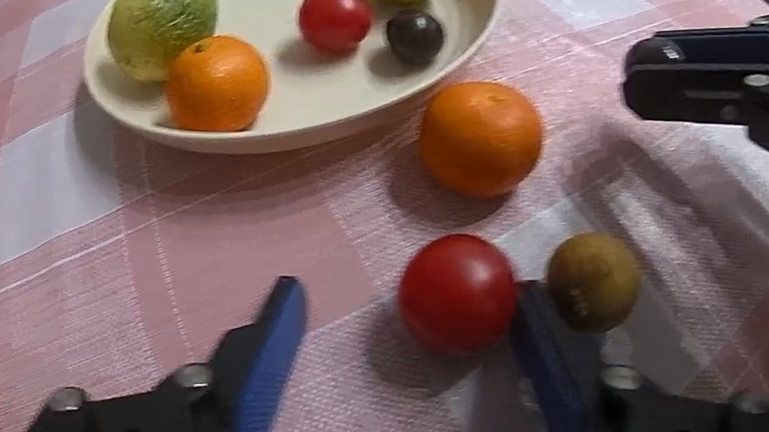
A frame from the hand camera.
To guard the small brown fruit at (594, 275) against a sideways collision with the red tomato at (458, 292), on which side of the small brown fruit at (594, 275) should a bumper go, right or left? -> left
Does a tool sliding straight from the red tomato at (458, 292) to the small brown fruit at (594, 275) move toward the image's right edge? -> yes
